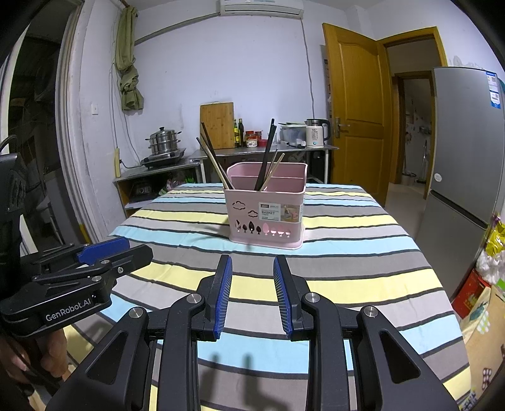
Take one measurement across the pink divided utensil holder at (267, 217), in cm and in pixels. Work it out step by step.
Physical size ≈ 13.7 cm
Edges: (226, 203), (302, 206)
Size in pixels = √((302 - 226)² + (206 - 203)²) = 76 px
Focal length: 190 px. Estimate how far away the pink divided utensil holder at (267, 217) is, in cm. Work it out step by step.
Depth = focal length × physical size / size in pixels = 190 × 13.7 / 76 = 34.2 cm
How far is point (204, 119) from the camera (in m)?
1.593
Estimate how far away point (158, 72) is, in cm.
133.4
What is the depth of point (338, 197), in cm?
54.8
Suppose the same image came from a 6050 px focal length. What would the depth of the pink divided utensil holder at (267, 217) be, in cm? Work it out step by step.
Depth = focal length × physical size / size in pixels = 6050 × 13.7 / 76 = 1090.6 cm
